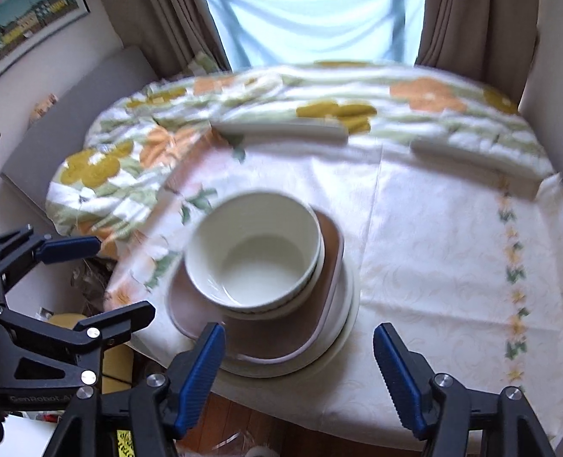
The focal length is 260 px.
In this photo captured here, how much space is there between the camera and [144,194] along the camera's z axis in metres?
0.766

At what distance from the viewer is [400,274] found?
0.886 ft

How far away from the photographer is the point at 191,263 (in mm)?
205

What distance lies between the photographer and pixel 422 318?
0.772 feet

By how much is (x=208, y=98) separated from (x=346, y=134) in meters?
0.826

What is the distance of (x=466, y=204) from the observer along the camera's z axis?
30.5 cm

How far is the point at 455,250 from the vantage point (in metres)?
0.270

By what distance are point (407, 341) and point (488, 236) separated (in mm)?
189

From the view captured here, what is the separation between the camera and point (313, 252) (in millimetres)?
206

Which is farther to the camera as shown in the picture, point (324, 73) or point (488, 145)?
point (324, 73)

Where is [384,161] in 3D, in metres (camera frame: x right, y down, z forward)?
(0.156, -0.108, 0.375)

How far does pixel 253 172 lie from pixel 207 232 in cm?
20.9

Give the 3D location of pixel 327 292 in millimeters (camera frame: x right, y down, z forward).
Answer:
(34, 47, 189)

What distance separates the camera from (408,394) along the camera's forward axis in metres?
0.067

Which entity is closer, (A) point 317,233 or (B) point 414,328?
(A) point 317,233

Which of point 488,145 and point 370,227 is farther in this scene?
point 488,145

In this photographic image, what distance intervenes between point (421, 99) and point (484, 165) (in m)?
0.609

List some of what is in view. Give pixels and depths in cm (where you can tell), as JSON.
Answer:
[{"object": "table", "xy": [445, 268], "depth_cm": 26.1}, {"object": "window", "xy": [310, 12]}]
